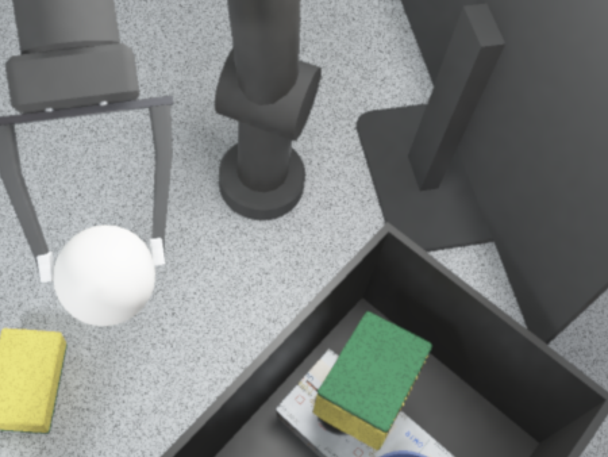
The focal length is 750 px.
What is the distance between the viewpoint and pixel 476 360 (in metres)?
0.806

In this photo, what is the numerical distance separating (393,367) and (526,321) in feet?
0.544

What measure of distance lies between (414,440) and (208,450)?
0.209m

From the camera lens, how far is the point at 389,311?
870 millimetres

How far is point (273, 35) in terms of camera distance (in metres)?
0.638

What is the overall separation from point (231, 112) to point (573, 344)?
48.0 cm

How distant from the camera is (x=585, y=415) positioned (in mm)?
720

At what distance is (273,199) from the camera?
91.3 centimetres

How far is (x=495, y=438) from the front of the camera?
2.728 feet

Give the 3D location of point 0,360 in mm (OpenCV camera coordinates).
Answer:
(-324, 141, 784)

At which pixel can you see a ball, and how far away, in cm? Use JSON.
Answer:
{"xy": [104, 276], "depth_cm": 46.3}

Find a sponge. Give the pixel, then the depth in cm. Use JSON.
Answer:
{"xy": [370, 380], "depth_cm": 70.4}

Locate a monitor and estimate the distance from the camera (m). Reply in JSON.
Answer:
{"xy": [530, 93], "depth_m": 0.708}

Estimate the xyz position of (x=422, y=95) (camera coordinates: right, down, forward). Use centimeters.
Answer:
(16.6, -18.8, 105.7)

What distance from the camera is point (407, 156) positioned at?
0.992 meters

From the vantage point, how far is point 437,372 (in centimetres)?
86.1
